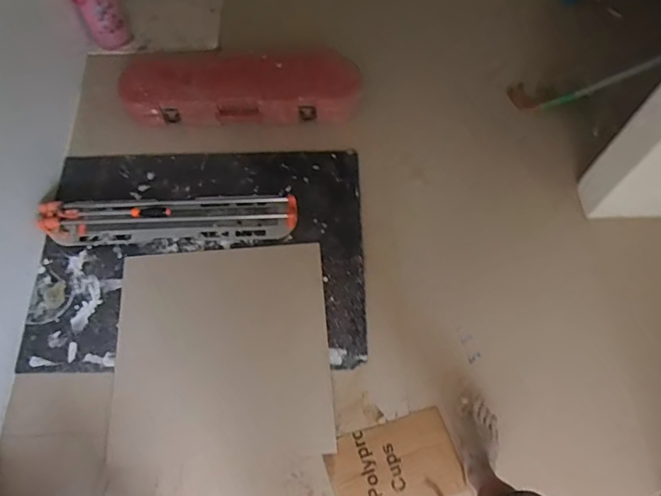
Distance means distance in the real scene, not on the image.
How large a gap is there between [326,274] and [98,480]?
31.72 inches

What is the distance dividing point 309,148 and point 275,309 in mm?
574

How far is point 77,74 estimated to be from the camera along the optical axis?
1.722 m

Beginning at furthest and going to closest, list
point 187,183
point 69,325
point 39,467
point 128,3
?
point 128,3 → point 187,183 → point 69,325 → point 39,467

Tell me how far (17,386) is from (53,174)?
67.2cm

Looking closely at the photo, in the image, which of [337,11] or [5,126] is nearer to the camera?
[5,126]

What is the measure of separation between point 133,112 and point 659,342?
1.709 m

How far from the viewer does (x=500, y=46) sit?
1.843m

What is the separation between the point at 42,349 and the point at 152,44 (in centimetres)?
111.1

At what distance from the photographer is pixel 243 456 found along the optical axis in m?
1.303

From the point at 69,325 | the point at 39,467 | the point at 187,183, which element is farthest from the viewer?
the point at 187,183

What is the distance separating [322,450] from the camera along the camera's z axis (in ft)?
4.260

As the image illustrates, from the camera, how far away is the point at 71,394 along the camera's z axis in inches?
52.49

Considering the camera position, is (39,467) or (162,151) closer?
(39,467)

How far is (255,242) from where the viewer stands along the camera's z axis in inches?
60.34

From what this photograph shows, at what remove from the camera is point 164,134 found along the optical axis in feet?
5.390

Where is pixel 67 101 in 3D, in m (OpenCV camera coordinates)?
(-0.888, -0.494, 1.673)

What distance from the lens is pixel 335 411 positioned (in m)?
1.340

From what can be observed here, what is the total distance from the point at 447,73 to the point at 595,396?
1.124 m

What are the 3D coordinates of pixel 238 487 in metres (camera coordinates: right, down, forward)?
(-0.234, 0.605, 1.278)

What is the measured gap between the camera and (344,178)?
1.607 m

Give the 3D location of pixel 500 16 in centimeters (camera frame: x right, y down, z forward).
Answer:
(61.0, -83.4, 186.8)

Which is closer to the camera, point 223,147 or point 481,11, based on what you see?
point 223,147
